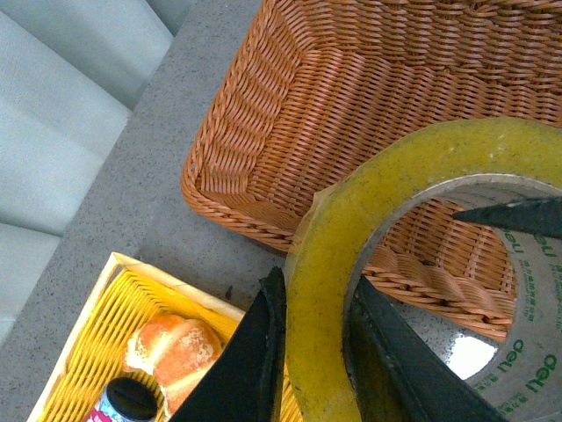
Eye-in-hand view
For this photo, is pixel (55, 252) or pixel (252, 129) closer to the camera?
pixel (252, 129)
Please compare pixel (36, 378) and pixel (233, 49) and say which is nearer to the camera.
pixel (36, 378)
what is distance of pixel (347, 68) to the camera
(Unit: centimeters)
33.8
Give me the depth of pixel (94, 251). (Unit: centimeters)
37.7
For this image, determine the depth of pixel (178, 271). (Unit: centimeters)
34.1
